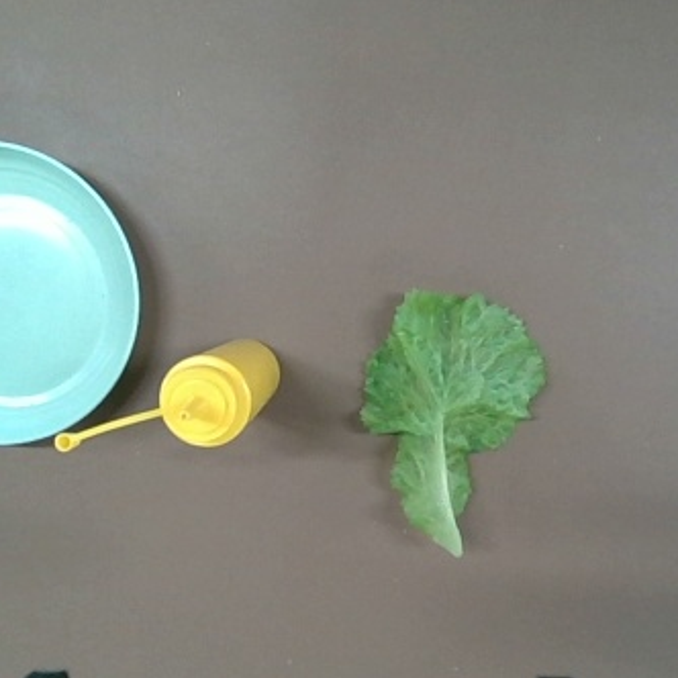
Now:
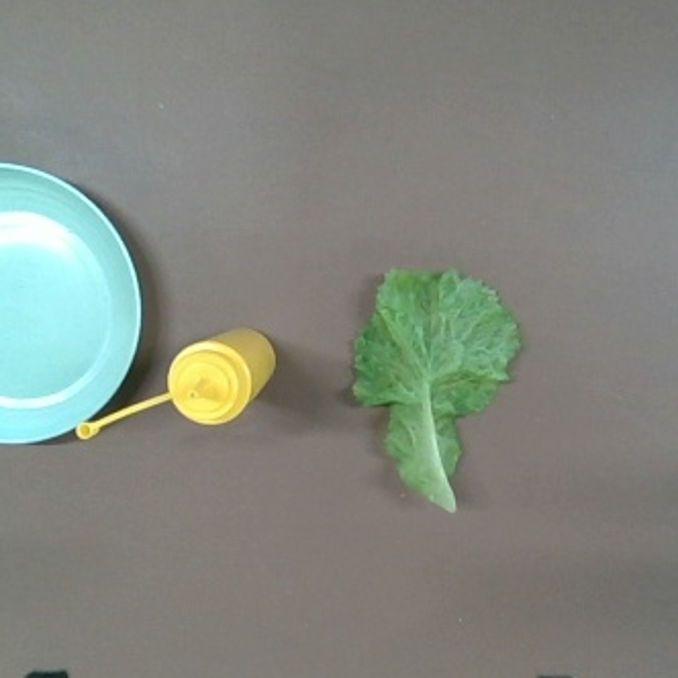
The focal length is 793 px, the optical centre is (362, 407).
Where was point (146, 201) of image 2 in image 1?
[154, 194]
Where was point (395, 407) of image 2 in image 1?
[404, 437]
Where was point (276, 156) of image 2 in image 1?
[298, 157]
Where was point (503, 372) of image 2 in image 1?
[524, 409]
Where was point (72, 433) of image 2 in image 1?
[53, 441]
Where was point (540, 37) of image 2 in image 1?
[592, 52]
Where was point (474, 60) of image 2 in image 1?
[520, 70]
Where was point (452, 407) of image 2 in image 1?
[466, 442]
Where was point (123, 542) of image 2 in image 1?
[101, 557]
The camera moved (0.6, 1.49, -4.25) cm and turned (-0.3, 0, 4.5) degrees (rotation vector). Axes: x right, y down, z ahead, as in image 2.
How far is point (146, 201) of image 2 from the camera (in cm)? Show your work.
In image 1: (154, 194)
Lens distortion: small
With the camera's turn undone = (154, 194) rotated by (0.3, 0, -4.5) degrees = (137, 207)
Shift in x = 137 − 146 = -9 px, too small to triangulate
Estimated depth ≈ 57.0 cm
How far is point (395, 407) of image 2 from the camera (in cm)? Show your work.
In image 1: (404, 437)
Lens distortion: small
With the camera's turn undone = (404, 437) rotated by (0.3, 0, -4.5) degrees = (406, 429)
Shift in y = 429 − 407 = 22 px
Pixels from centre = 429 − 407 = 22 px
Depth = (focal length × move down − pixels from centre × move ahead) / shift = (793 × 1.49 − 22 × (-4.25)) / 22 = (1181.57 − (-93.5)) / 22 = 1275.07 / 22 = 58.0 cm
